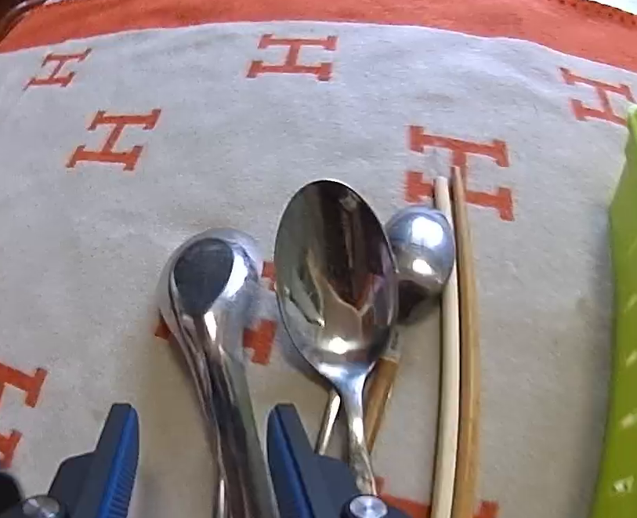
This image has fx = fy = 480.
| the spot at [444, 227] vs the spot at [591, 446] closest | the spot at [591, 446] |
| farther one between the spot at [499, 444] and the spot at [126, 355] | the spot at [126, 355] |
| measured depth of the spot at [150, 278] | 0.185 metres |
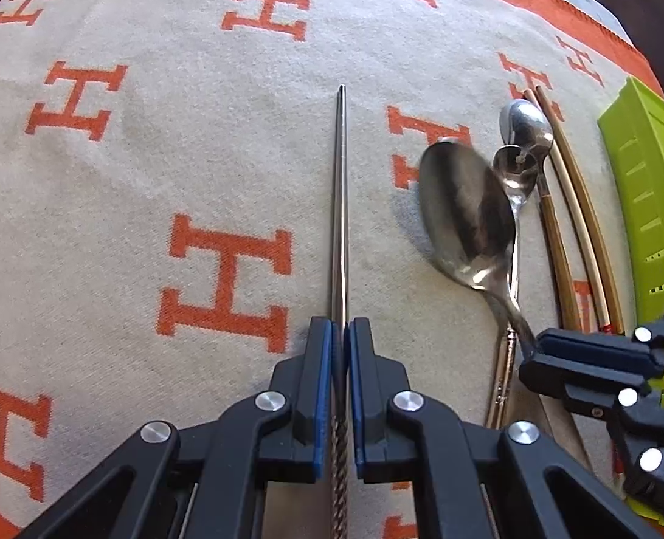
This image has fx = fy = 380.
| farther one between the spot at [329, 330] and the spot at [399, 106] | the spot at [399, 106] |
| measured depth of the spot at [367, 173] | 0.153 metres |
